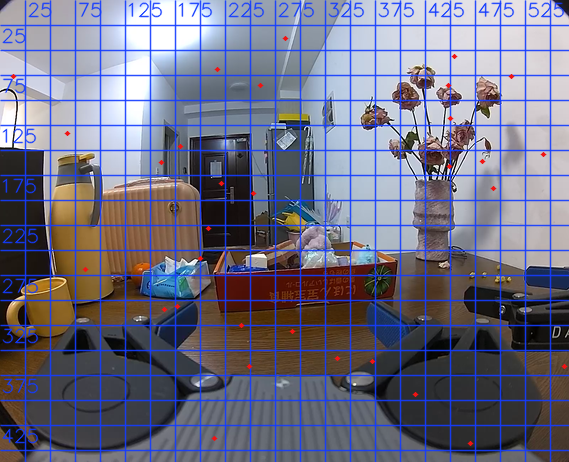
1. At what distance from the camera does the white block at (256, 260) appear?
492 millimeters
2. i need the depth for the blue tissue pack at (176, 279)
493 millimeters
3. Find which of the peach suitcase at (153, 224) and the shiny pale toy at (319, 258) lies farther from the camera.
The peach suitcase
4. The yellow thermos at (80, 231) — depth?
409 millimeters
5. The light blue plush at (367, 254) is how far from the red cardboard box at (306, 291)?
149 millimeters
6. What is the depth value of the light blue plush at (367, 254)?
497 millimeters
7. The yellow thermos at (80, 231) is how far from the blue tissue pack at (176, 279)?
224 millimeters
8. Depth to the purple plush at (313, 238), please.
490 millimeters
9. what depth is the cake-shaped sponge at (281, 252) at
529 millimeters
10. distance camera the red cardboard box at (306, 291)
438 millimeters
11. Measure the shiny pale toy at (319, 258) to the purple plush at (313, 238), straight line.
57 millimeters
